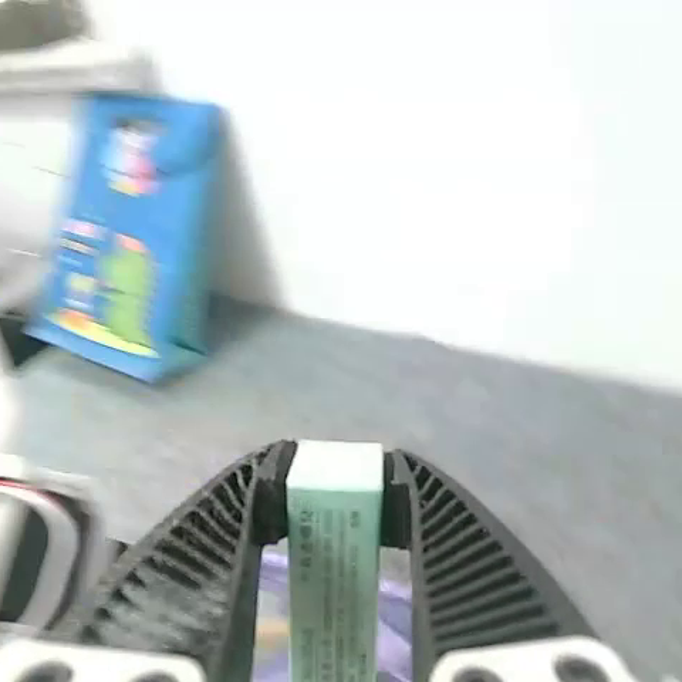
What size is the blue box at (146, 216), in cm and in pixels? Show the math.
Real span ≈ 27.6 cm
Endpoints: (109, 367), (176, 99)
Span in the image = sqrt((176 - 109)^2 + (367 - 99)^2) = 276 px
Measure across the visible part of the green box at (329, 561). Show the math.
Real span ≈ 1.7 cm
Endpoints: (289, 561), (378, 561)
Span in the image = 378 - 289 = 89 px
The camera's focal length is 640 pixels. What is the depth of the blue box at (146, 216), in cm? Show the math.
Depth = focal length * real span / span in the image = 640 * 27.6 / 276 = 64.0 cm
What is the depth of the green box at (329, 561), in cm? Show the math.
Depth = focal length * real span / span in the image = 640 * 1.7 / 89 = 12.2 cm
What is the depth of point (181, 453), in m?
0.536
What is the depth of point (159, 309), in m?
0.642
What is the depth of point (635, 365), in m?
0.519
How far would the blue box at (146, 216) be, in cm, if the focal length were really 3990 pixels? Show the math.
Depth = focal length * real span / span in the image = 3990 * 27.6 / 276 = 399.0 cm
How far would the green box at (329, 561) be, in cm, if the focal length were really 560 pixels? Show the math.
Depth = focal length * real span / span in the image = 560 * 1.7 / 89 = 10.7 cm
